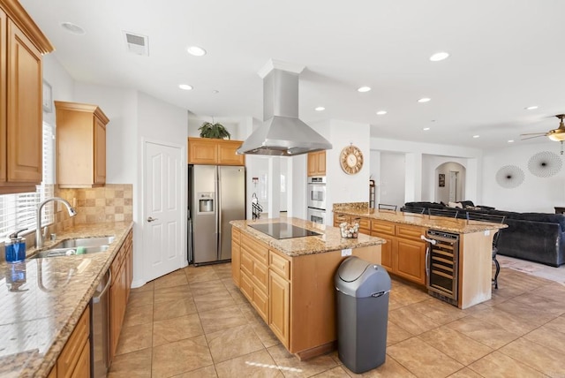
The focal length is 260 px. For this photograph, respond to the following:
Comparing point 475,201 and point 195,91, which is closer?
point 195,91

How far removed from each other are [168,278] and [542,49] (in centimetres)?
498

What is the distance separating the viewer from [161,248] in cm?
392

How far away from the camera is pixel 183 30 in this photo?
212 cm

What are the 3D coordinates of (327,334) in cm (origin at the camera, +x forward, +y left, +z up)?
(218, -37, -120)

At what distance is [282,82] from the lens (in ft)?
8.90

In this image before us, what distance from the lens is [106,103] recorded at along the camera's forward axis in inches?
136

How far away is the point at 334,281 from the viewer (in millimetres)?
2172

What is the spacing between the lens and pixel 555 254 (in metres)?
4.35

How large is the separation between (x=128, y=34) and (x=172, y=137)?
6.65ft

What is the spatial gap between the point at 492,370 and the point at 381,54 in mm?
2765

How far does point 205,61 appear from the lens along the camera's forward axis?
8.71 ft

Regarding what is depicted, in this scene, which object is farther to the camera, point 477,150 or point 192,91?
point 477,150

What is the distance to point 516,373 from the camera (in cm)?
198

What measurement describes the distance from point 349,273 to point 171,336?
1737mm

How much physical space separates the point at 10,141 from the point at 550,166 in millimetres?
11572

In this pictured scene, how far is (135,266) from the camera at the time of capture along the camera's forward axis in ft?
11.7

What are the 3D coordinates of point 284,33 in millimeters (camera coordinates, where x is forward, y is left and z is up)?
(2133, -18, 1259)

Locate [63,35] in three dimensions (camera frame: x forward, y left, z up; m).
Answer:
(2.25, 1.87, 1.31)

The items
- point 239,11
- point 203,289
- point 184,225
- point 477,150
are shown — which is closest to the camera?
point 239,11

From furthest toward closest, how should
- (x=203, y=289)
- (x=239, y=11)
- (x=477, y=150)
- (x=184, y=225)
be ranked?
1. (x=477, y=150)
2. (x=184, y=225)
3. (x=203, y=289)
4. (x=239, y=11)

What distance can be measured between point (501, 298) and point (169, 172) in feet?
15.8
